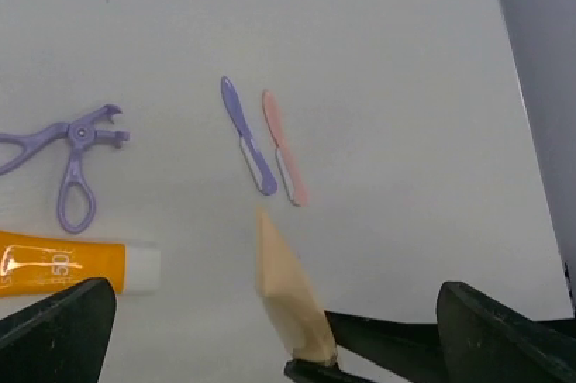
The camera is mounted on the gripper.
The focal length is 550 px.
Would pushing the tube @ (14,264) toward the white cap @ (142,254) send it rightward in this image?
Answer: yes
Which would be the incorrect pick if the instruction was 'take the one on the left in this view', the tube or the white cap @ (142,254)?
Answer: the white cap
